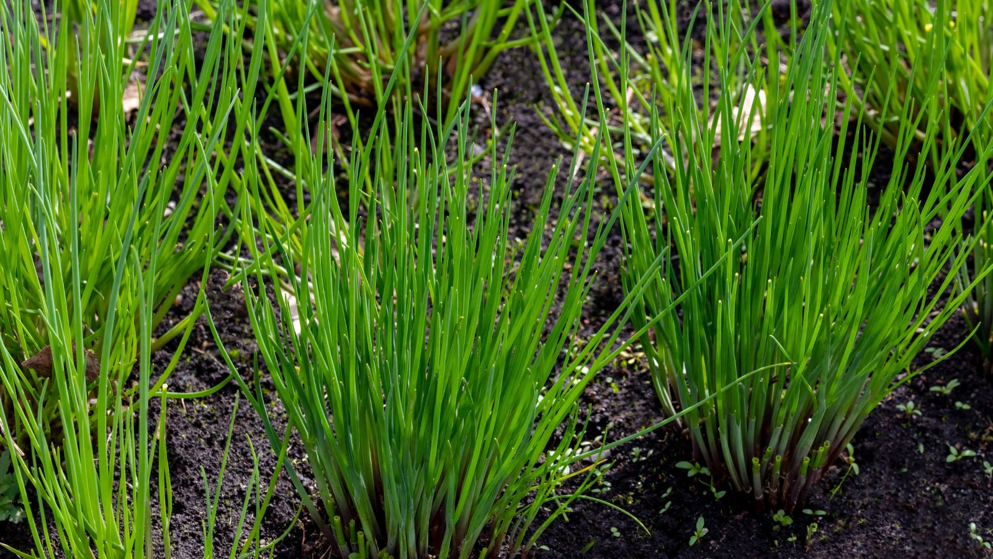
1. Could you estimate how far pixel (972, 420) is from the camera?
102.0cm or so.
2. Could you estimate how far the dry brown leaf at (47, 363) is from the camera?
86.8cm or so.
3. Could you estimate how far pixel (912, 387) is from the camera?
104.4cm or so.
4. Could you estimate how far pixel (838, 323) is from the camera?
85.9cm or so.
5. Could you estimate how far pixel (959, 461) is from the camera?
99.6cm or so.
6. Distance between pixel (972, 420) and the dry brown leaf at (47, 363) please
Around 61.4cm.
